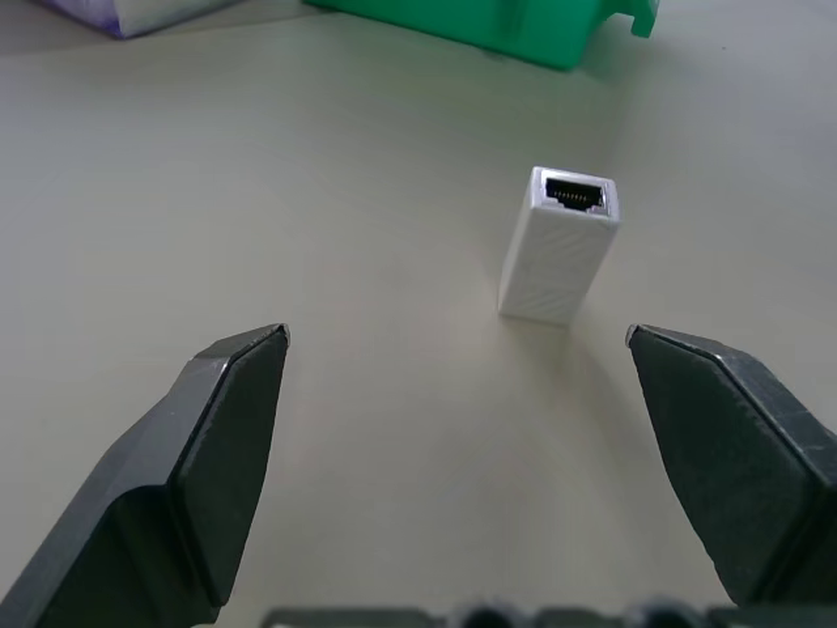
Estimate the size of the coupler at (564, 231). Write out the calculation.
Physical span ≈ 3.9 cm
Edges: (538, 321), (582, 175)
Apparent span = √((582 - 538)² + (321 - 175)²) = 152 px
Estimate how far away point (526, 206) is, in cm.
12.3
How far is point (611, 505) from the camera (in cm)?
10.0
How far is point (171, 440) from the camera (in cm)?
6.3
